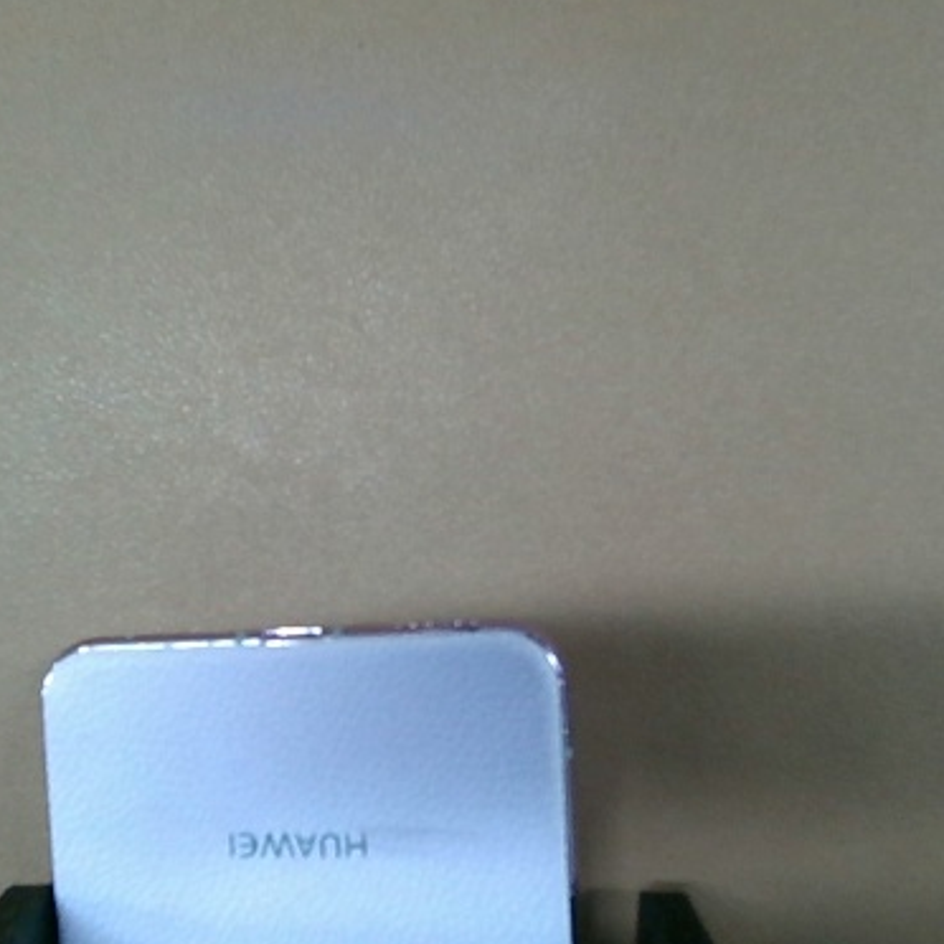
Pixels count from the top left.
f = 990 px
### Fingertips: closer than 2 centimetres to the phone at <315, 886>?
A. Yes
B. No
B. No

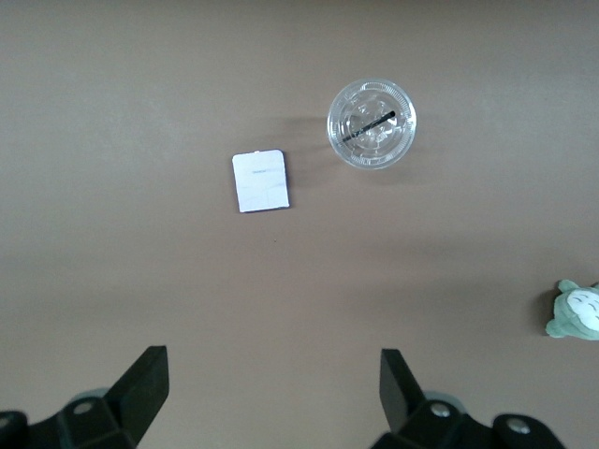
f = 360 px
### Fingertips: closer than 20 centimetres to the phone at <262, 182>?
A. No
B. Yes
A. No

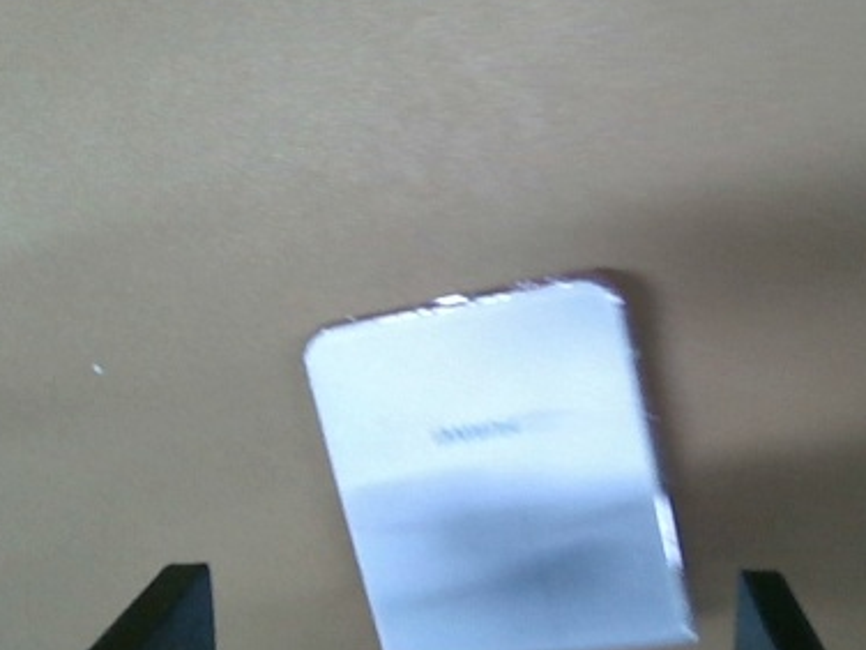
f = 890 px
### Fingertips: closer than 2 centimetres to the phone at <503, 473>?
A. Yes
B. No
B. No

